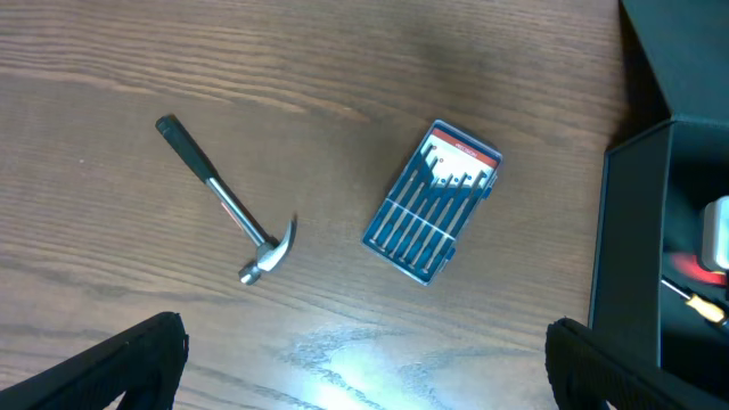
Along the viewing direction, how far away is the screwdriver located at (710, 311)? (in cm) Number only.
28.9

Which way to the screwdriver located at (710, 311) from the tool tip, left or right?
right

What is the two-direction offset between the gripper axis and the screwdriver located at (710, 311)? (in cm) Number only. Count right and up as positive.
27.1, -13.0

